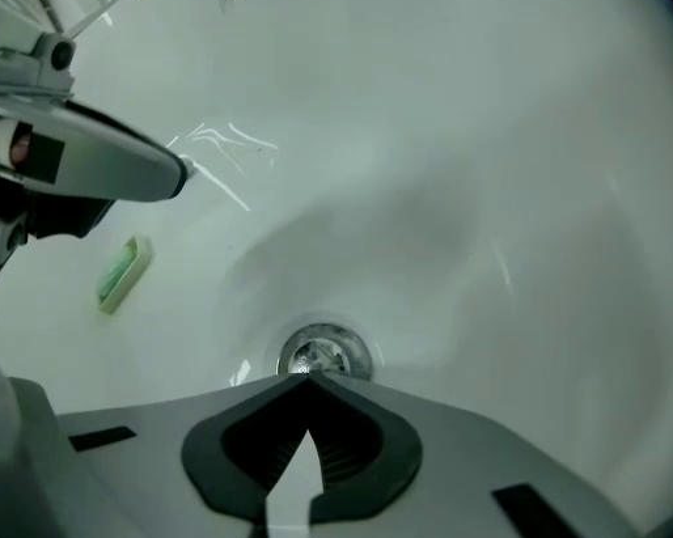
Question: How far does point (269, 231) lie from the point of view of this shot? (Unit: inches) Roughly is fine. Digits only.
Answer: 8

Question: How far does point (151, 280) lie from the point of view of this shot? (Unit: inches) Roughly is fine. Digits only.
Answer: 8

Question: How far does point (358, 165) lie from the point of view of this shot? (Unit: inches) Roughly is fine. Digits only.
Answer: 8

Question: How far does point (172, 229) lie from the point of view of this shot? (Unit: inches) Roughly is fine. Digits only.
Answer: 9

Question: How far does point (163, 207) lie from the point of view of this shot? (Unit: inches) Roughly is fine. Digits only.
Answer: 10

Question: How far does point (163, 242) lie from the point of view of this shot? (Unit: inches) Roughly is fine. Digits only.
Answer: 9

